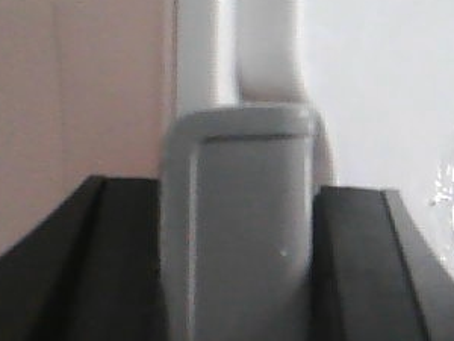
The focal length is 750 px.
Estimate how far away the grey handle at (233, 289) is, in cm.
9.4
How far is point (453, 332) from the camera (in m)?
0.079
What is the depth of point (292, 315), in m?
0.093
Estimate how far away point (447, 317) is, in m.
0.082
